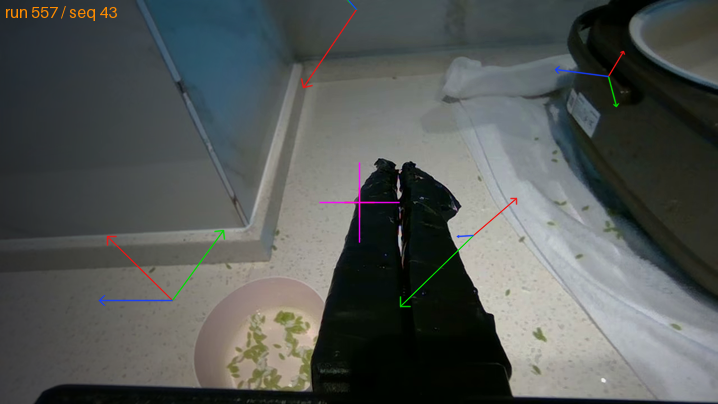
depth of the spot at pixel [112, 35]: 24.8 cm
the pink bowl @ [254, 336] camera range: 34.4 cm
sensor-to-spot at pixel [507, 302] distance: 35.8 cm
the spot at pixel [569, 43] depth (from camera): 41.9 cm
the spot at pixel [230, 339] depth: 33.9 cm
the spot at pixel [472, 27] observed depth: 64.7 cm
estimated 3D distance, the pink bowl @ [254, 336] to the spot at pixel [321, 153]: 28.4 cm
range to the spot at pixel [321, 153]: 54.0 cm
